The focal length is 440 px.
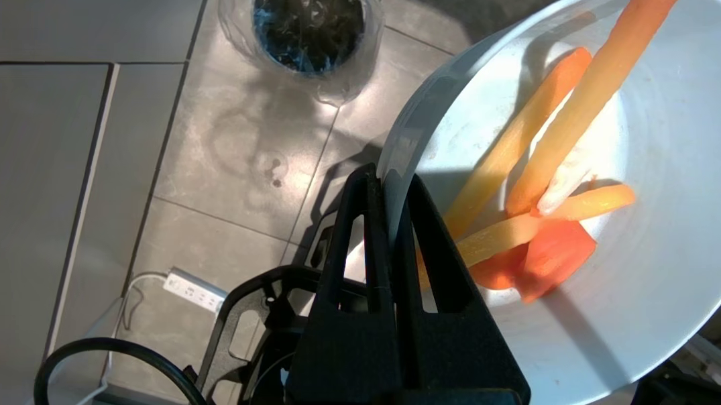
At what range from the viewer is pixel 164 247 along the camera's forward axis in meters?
1.143

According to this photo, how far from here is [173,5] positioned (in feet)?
2.415

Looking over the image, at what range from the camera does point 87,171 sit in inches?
25.48

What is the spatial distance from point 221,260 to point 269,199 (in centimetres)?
21.9

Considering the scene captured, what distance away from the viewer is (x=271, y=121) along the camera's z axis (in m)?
1.060

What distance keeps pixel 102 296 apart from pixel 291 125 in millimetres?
569

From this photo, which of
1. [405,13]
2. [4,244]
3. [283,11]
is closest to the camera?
[4,244]

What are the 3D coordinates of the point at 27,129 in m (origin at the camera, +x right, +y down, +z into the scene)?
(-0.357, -0.078, 0.452)

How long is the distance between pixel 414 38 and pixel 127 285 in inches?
38.34

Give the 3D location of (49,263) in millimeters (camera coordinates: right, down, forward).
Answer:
(-458, 89, 622)

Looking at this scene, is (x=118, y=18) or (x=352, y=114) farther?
(x=352, y=114)

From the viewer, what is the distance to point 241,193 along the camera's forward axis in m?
1.113

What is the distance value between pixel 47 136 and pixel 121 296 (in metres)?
0.700

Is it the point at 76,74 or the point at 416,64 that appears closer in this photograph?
the point at 76,74

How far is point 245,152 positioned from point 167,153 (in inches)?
7.48

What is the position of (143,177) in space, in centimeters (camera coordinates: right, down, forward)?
(-46.0, -5.4, 90.7)

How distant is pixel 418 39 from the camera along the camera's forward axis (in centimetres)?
103.2

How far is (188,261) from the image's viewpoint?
1161 mm

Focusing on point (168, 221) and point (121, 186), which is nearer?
point (121, 186)

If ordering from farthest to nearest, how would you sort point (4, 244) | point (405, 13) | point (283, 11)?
point (405, 13), point (283, 11), point (4, 244)

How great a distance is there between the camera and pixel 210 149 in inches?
42.05

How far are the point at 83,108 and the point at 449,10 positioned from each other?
2.622ft

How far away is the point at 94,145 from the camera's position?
2.083ft
